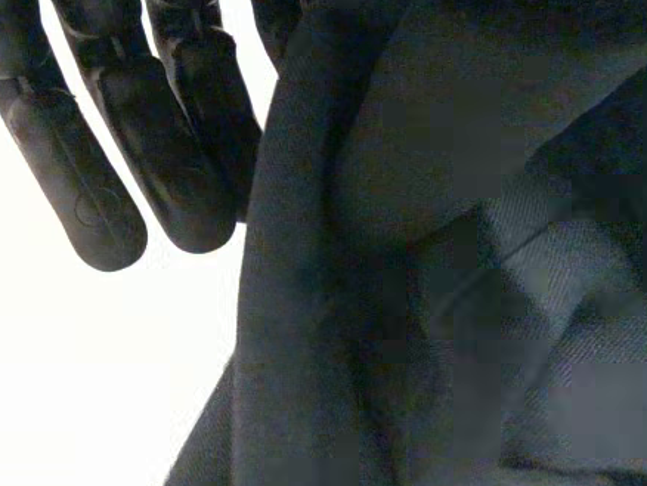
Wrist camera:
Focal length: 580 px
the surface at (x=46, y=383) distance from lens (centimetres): 59.1
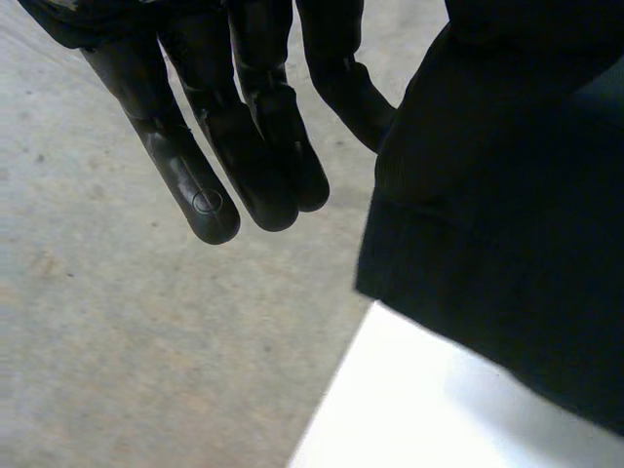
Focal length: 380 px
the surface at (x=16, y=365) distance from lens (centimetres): 47.6
